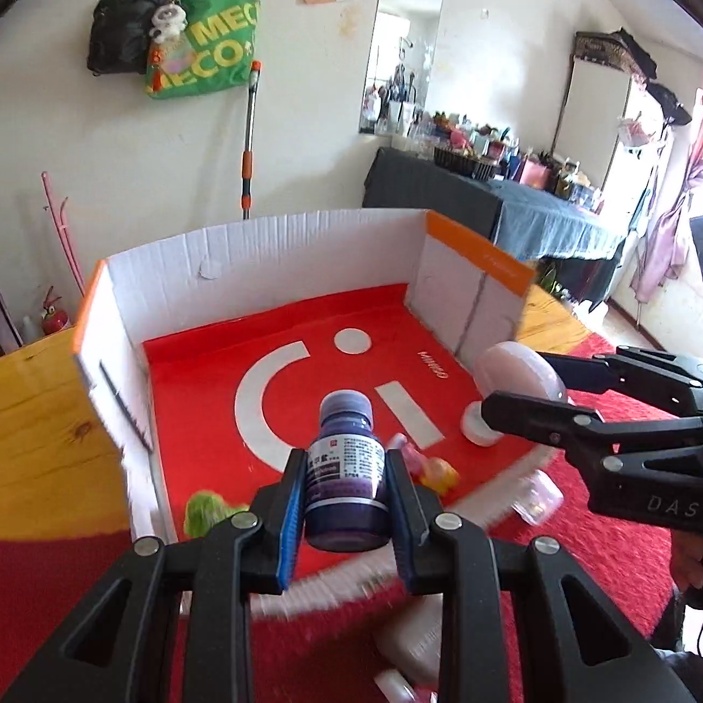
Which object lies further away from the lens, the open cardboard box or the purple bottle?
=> The open cardboard box.
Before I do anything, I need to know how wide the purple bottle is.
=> roughly 2.6 centimeters
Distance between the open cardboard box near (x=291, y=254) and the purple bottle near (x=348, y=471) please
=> Straight line: 21.6 centimeters.
